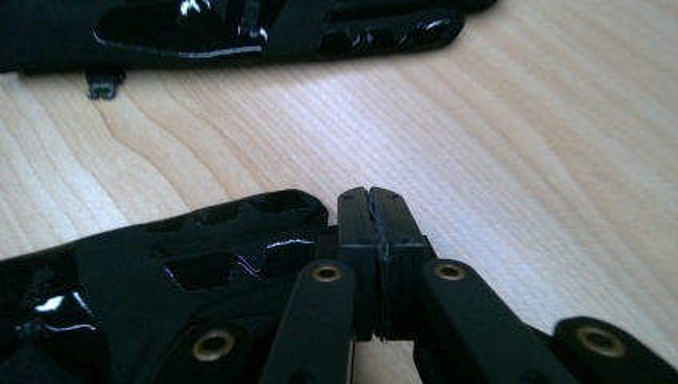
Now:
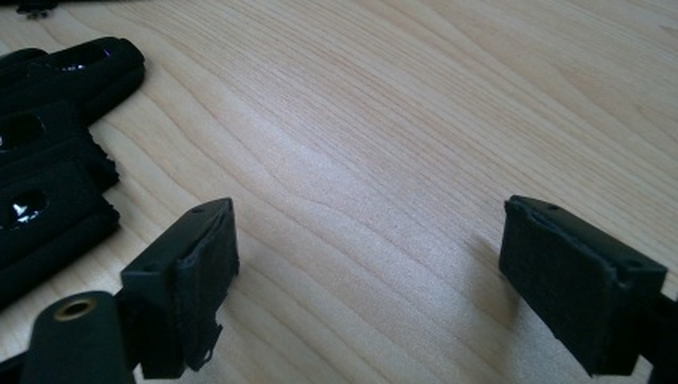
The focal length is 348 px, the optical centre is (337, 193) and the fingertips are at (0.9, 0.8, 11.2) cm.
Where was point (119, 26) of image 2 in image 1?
[179, 119]
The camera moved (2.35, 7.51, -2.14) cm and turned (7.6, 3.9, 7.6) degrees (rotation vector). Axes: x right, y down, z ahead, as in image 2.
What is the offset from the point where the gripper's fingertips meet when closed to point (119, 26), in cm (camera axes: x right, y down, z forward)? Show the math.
In image 1: (179, 119)
Lens distortion: small
With the camera's turn undone = (179, 119) rotated by (-7.6, -3.9, -7.6) degrees = (147, 188)
Shift in y = 188 − 26 = 162 px
Pixels from centre = 188 − 193 = -5 px
Depth = (focal length × move down − pixels from centre × move ahead) ÷ shift = (348 × 7.51 − (-5) × (-2.14)) ÷ 162 = (2613.48 − 10.7) ÷ 162 = 2602.78 ÷ 162 = 16.1 cm
Right of the camera ≈ -10.3 cm
Down from the camera ≈ -7.7 cm
From the fingertips = (right, down, depth) − fingertips = (-10.3, -7.7, 16.1) − (0.9, 0.8, 11.2) = (-11.2, -8.5, 4.9) cm
Between the fingers? no
